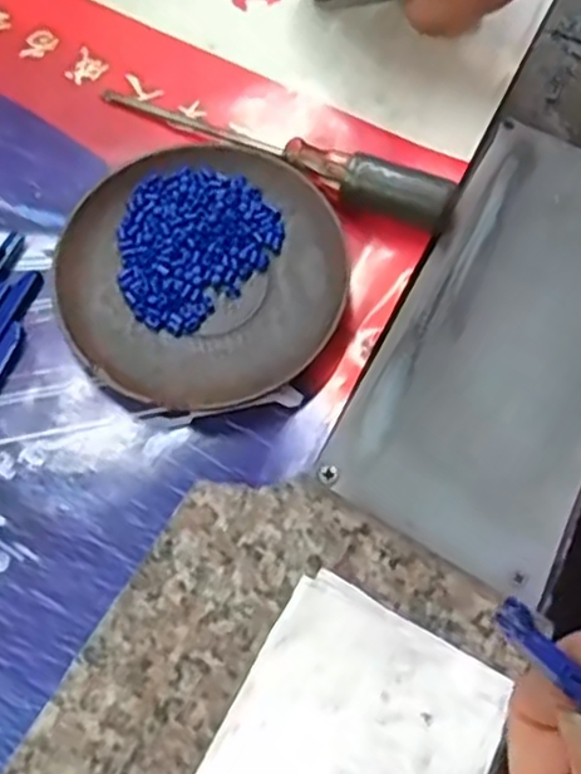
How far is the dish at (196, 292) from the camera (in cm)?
32.7
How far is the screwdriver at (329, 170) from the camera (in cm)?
35.2
